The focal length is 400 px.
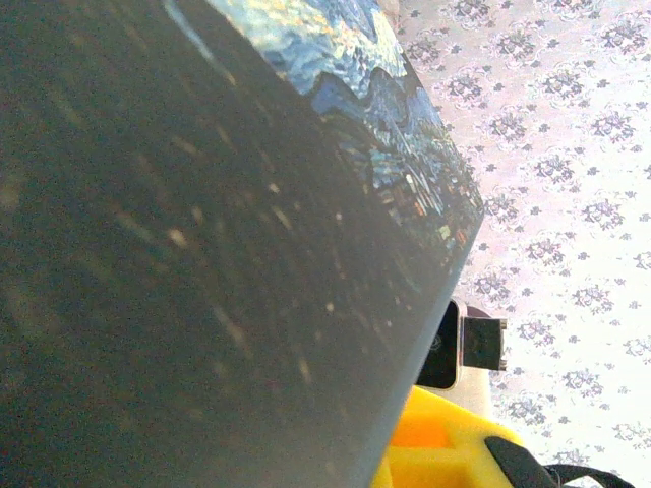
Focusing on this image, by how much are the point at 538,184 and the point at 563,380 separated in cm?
26.2

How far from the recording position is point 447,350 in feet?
0.50

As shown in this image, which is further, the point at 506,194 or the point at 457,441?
the point at 506,194

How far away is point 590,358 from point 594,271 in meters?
0.11

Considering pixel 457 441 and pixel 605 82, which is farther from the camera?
pixel 605 82

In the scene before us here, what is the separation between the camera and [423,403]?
74mm

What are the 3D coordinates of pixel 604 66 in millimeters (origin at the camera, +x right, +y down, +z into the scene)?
(363, -229, 509)

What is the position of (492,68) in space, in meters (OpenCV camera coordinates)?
(0.237, -0.246, 0.554)

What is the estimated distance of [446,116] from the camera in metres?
0.57

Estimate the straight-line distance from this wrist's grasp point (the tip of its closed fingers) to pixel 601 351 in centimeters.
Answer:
55.6

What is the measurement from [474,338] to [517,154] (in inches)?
18.42

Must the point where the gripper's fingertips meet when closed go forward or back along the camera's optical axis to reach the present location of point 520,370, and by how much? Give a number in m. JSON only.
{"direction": "forward", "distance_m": 0.444}

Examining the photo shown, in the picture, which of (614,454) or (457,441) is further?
(614,454)

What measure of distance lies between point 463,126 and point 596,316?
1.009 ft

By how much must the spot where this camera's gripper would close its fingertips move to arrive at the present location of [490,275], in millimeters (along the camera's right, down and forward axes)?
(230, 8, 458)

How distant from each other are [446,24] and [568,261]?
37.5cm

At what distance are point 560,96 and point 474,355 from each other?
0.51 m

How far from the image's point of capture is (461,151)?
0.57 metres

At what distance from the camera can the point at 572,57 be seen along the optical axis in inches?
20.53

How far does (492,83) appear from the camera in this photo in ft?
1.82

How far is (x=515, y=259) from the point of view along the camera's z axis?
541 millimetres

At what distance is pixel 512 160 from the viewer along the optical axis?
0.54 metres

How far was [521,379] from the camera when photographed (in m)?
0.54

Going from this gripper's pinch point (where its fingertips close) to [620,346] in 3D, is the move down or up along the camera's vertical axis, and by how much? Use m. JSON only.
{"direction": "down", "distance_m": 0.095}

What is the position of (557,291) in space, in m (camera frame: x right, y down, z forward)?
(0.310, 0.062, 0.523)
